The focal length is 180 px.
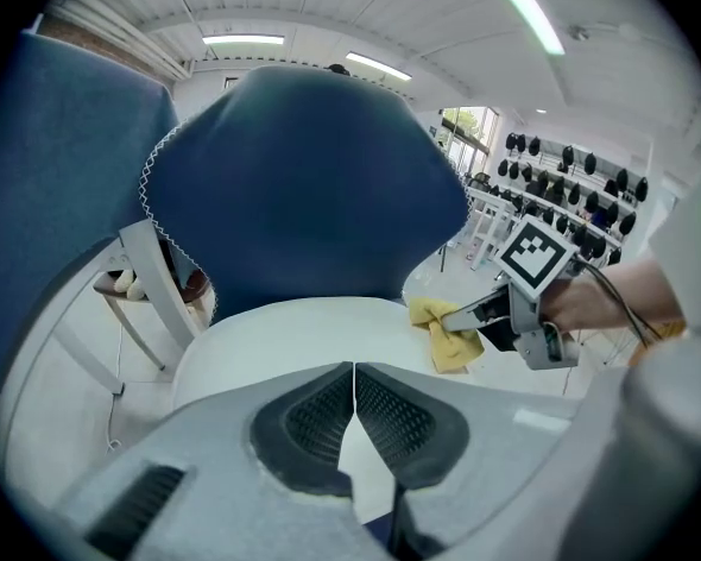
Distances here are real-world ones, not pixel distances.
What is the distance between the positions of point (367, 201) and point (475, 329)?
0.250m

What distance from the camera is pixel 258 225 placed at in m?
0.224

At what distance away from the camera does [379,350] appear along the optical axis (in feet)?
0.884

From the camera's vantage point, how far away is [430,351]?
0.905ft

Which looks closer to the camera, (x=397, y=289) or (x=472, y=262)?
(x=397, y=289)

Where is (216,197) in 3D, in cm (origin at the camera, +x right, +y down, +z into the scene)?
(-17.0, -10.4, 18.4)

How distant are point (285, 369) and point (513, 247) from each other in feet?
1.026

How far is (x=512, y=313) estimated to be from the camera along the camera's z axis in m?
0.153

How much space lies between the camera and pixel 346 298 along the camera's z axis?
338 millimetres

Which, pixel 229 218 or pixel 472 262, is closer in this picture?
pixel 229 218

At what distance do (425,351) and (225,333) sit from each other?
317 mm

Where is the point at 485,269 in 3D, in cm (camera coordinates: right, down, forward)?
(154.9, -12.3, 176.5)

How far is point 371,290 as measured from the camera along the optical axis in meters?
0.357

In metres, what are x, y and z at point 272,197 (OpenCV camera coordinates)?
(-0.103, -0.109, 0.213)

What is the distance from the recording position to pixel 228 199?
0.629 ft

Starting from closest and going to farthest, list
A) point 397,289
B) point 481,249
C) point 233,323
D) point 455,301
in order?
point 233,323 < point 397,289 < point 455,301 < point 481,249

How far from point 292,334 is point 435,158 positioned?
36.7cm

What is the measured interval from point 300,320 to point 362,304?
12.0cm

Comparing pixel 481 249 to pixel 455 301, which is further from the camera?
pixel 481 249

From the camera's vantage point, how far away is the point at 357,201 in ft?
0.818

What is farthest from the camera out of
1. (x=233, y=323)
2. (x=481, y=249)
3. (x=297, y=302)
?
(x=481, y=249)

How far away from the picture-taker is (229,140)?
16.3 cm

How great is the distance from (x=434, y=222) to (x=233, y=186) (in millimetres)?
311
